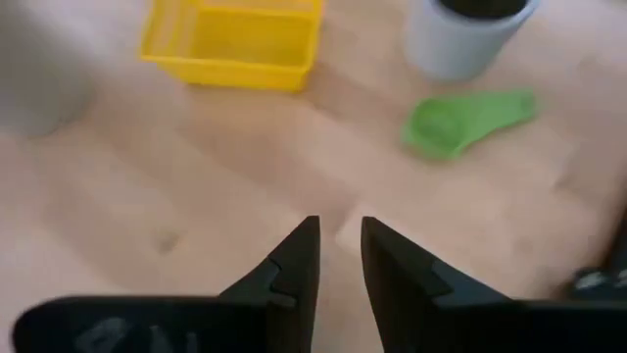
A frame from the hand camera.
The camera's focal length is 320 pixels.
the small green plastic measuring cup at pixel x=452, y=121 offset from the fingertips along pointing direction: 0.186 m
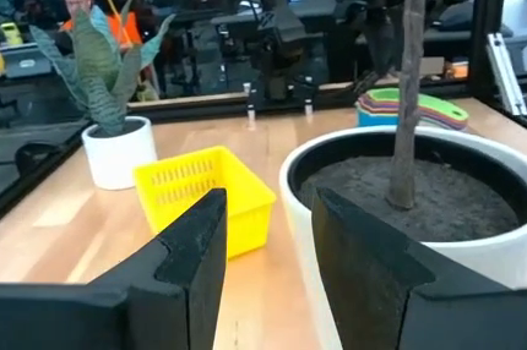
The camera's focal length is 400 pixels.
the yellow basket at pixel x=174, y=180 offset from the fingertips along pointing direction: 0.329 m
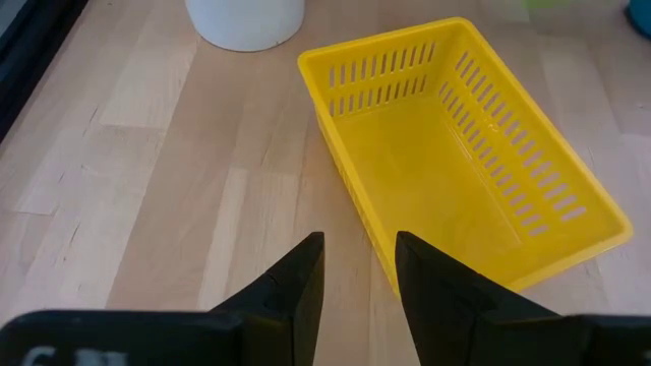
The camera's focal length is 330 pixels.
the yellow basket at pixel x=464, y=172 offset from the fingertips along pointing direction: 0.115 m
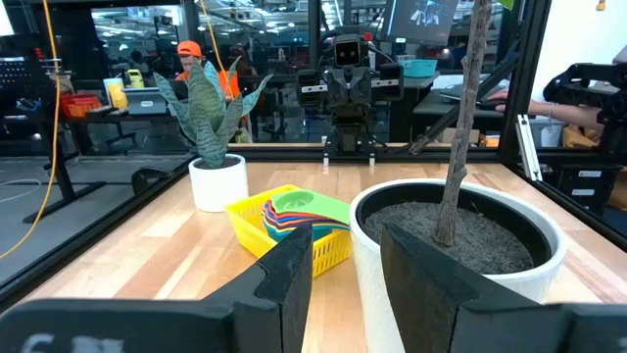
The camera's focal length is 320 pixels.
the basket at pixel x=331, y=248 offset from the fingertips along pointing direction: 0.220 m
